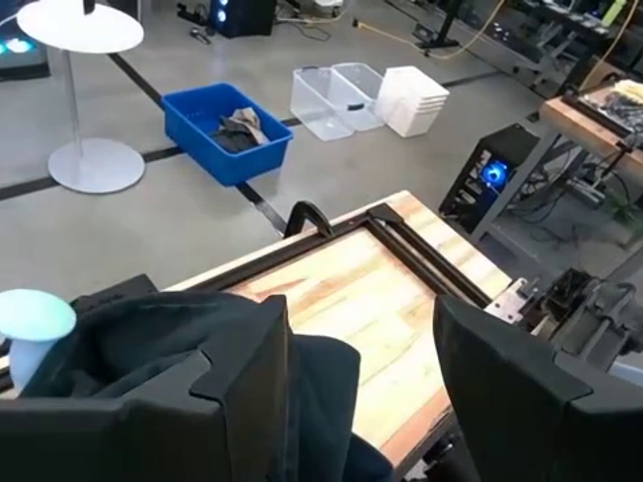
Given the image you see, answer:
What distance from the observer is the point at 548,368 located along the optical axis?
67 millimetres

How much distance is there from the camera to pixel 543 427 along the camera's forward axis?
6.2cm

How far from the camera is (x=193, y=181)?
7.994ft

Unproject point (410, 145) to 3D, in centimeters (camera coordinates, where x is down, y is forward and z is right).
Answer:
(-76.3, 347.0, 70.9)

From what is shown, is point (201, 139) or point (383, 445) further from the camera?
point (201, 139)

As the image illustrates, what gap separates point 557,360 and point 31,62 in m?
3.399

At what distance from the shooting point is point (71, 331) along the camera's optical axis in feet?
1.144

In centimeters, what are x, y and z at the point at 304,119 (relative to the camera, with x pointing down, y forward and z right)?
(-94.2, 338.4, -13.1)

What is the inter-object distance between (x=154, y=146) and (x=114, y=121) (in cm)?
34.3

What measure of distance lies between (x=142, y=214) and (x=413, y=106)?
2.173m

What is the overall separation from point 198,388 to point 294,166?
2812 mm

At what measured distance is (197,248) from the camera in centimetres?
207.6

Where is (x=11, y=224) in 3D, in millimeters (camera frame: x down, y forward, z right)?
(-72, 1843, -1336)

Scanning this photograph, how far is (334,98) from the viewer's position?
11.429ft

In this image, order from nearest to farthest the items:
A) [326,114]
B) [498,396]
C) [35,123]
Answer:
[498,396]
[35,123]
[326,114]

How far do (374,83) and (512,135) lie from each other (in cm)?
129.0

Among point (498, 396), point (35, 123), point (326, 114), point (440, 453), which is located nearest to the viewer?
point (498, 396)

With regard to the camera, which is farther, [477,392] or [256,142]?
[256,142]

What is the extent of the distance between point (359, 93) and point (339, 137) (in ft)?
1.248

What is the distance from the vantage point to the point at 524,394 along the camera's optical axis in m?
0.066

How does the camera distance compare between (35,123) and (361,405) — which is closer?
(361,405)

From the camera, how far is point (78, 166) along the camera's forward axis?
2243 millimetres

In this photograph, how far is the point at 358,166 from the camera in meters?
3.035
